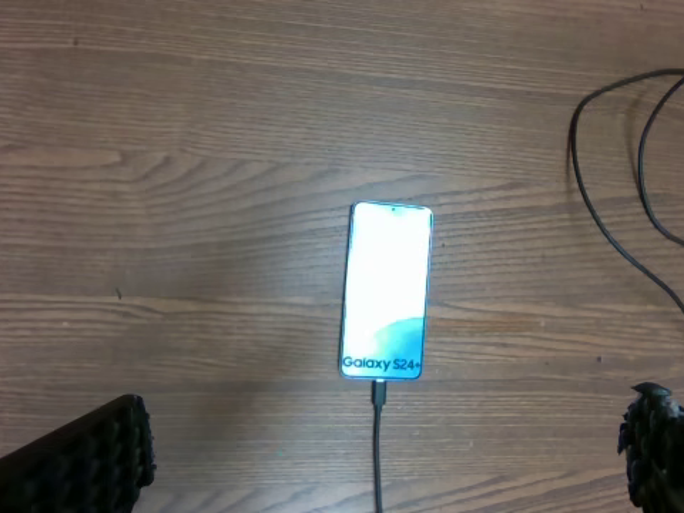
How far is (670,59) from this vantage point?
0.479 metres

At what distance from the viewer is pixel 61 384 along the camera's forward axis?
387 mm

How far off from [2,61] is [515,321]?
1.638 feet

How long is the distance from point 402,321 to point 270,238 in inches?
5.47

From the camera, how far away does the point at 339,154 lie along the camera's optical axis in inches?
16.81

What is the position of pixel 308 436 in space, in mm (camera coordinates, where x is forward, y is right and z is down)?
(407, -28, 158)

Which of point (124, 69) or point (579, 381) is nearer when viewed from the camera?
point (124, 69)

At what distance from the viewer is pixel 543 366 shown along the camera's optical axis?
438 millimetres

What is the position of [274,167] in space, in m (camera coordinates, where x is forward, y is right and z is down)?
(0.419, -0.059, -0.079)

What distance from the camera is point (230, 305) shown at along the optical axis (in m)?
0.406

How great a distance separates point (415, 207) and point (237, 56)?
210 millimetres

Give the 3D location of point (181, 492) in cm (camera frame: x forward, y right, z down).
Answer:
(39.2, -13.2, 19.6)

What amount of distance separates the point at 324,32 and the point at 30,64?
0.815ft

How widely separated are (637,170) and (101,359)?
1.775 ft

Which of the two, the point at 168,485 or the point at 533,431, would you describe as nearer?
the point at 168,485

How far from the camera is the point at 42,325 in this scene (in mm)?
387

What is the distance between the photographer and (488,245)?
1.439ft

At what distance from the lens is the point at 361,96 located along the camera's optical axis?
0.433 metres

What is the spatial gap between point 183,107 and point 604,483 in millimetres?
534

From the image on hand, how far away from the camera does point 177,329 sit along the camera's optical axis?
40.0cm
